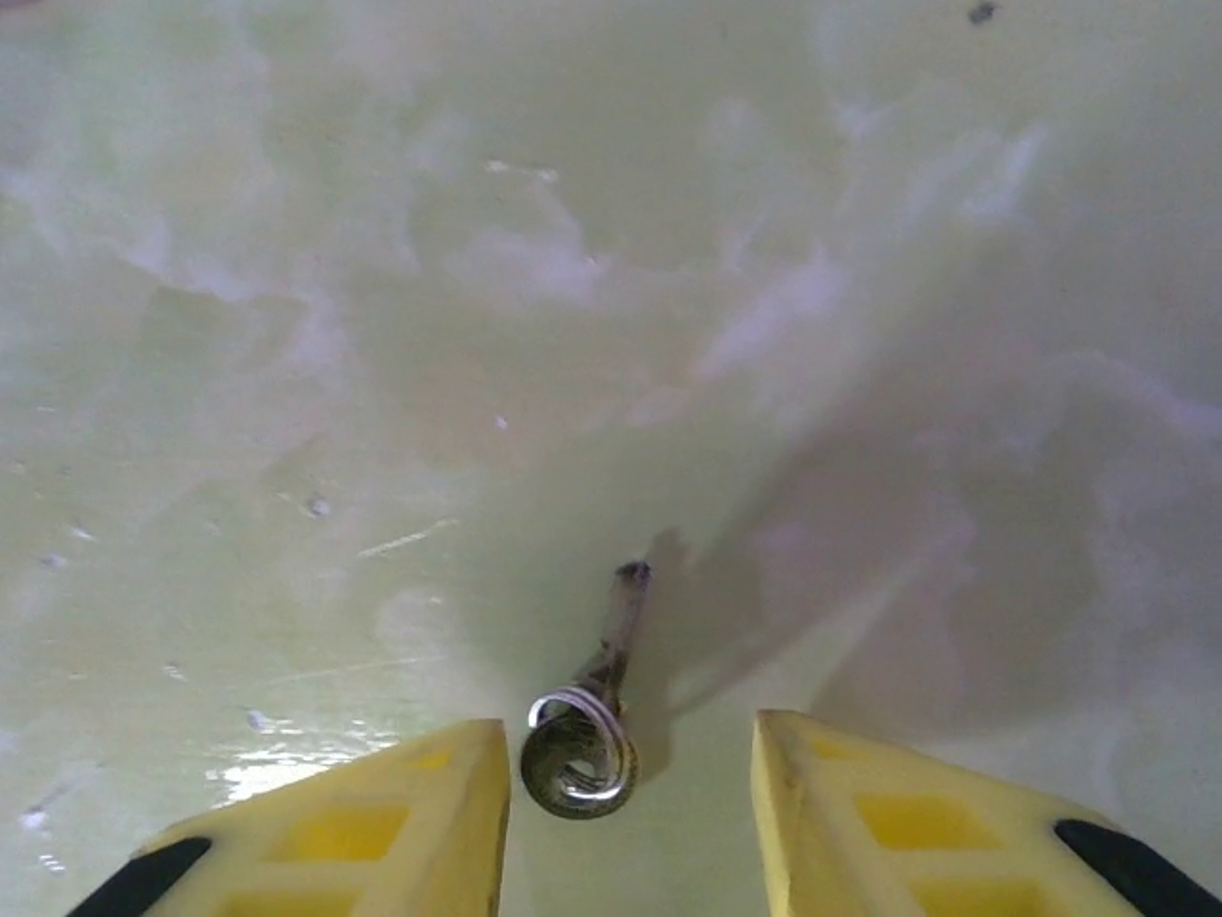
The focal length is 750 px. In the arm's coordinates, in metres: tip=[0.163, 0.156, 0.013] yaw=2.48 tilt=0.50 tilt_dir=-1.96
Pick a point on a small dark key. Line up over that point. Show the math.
Small dark key: pixel (583, 736)
Where the gripper would land: (630, 751)
Gap right in the picture ≈ -0.005 m
Gap up in the picture ≈ 0.003 m
Picture right, in the arm's axes = (cos(yaw), sin(yaw)) = (cos(2.48), sin(2.48)) = (-0.789, 0.614)
Picture up, in the arm's axes = (-sin(yaw), cos(yaw)) = (-0.614, -0.789)
Move = gap right × picture right + gap up × picture up = -0.005 × (-0.789, 0.614) + 0.003 × (-0.614, -0.789) = (0.002, -0.005) m
Target = tip + move = (0.163, 0.156) + (0.002, -0.005) = (0.165, 0.151) m
Distance to move = √(0.002² + (-0.005)²) = 0.005 m
Lined up already (within 0.02 m)? 0.005 < 0.02, so yes
